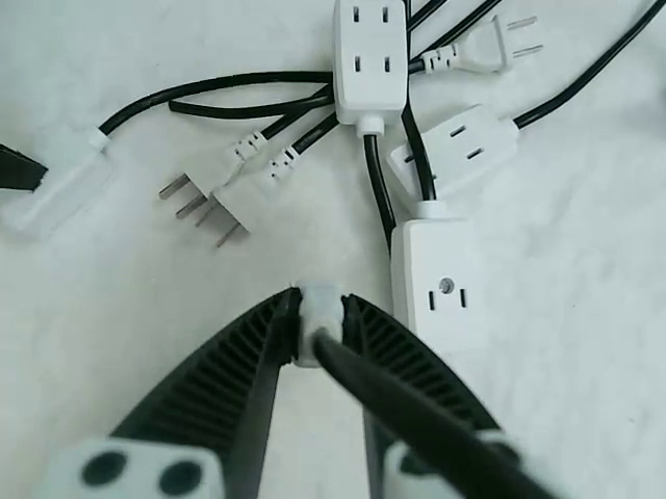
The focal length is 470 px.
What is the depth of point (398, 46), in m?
0.195
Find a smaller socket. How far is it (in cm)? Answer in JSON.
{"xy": [459, 146], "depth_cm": 19.5}
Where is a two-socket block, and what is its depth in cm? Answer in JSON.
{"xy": [370, 53], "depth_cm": 19.5}
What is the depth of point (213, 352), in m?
0.104
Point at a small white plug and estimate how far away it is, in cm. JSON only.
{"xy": [315, 309], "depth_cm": 12.3}
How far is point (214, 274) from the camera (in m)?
0.211
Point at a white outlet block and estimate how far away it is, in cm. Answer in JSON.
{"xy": [437, 276], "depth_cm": 17.4}
